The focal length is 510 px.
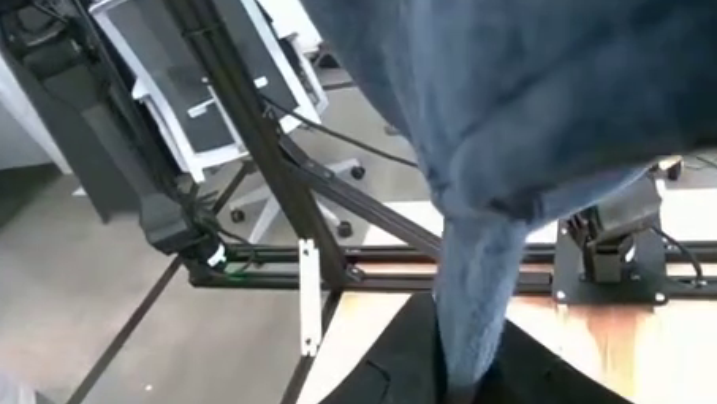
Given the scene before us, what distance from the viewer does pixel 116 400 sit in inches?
79.04

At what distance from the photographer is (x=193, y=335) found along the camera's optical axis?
2.123 meters

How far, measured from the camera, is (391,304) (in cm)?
70.5

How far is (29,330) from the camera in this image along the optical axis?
2.589 m

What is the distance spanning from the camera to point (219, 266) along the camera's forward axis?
2.836 ft

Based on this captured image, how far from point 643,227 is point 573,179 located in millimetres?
496

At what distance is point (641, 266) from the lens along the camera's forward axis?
0.570 m

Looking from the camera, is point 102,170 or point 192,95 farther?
point 102,170

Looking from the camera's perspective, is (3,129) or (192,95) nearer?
(192,95)

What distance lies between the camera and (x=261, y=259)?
869 millimetres

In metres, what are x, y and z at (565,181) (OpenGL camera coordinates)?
(0.028, 0.003, -0.066)

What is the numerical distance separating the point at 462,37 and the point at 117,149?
0.777 meters

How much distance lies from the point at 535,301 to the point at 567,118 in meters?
0.607

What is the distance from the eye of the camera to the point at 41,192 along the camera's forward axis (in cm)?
386.2

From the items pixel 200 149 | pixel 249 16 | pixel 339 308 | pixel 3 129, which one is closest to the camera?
pixel 339 308

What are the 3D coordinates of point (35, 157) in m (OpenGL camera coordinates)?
(-2.369, 0.321, -3.995)

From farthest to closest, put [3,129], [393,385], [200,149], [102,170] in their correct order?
[3,129]
[102,170]
[200,149]
[393,385]

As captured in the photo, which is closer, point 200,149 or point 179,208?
point 179,208

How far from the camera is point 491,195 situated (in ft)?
0.230

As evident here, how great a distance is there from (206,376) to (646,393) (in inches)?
67.85

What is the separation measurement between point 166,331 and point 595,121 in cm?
236.5

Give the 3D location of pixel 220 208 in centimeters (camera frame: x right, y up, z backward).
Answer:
(-74.0, -3.8, -286.5)

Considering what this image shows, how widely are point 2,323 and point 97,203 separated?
810 millimetres
